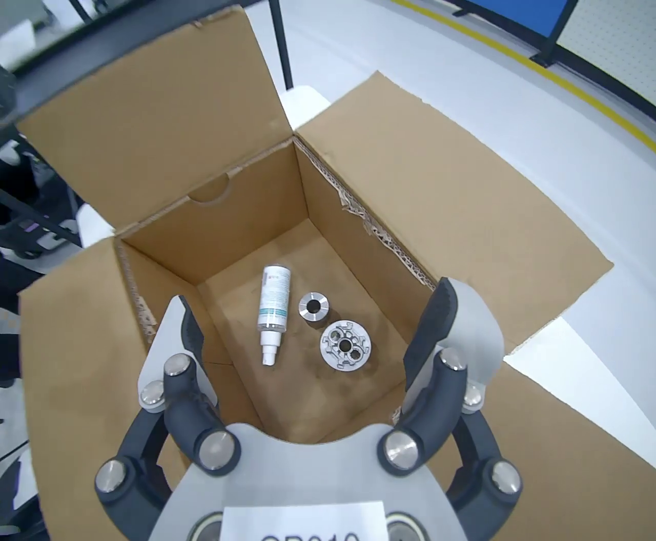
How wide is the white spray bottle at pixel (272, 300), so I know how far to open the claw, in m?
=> 0.037 m wide.
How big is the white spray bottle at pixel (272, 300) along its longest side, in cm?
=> I'd say 12.9 cm.
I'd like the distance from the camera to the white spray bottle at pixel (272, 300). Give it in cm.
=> Its depth is about 32.4 cm.
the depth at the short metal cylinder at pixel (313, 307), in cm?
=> It's 31.8 cm away.
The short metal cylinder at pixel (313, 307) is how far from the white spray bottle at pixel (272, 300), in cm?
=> Straight line: 5.4 cm.
